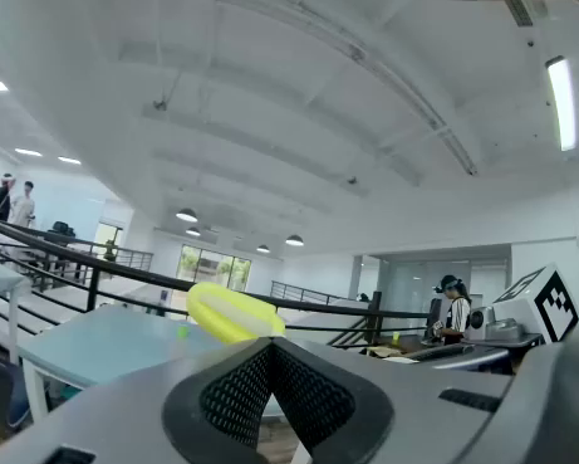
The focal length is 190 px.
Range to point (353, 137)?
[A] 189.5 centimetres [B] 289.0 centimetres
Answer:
[B] 289.0 centimetres
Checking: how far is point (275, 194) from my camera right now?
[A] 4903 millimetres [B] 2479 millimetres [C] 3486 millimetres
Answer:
[A] 4903 millimetres
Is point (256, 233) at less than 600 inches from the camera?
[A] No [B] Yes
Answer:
[B] Yes
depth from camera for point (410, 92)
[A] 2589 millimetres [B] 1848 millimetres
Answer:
[B] 1848 millimetres
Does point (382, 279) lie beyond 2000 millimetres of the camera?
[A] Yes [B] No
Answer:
[A] Yes
